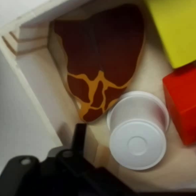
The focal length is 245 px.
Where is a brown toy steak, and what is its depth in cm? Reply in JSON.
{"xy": [101, 50], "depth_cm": 17.1}
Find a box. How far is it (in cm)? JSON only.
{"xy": [48, 93], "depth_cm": 16.7}
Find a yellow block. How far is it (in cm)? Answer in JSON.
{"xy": [182, 26], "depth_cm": 14.7}
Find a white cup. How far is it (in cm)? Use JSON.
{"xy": [137, 144], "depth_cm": 15.8}
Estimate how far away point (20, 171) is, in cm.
10.3
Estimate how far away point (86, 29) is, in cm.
16.8
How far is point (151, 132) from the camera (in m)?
0.15
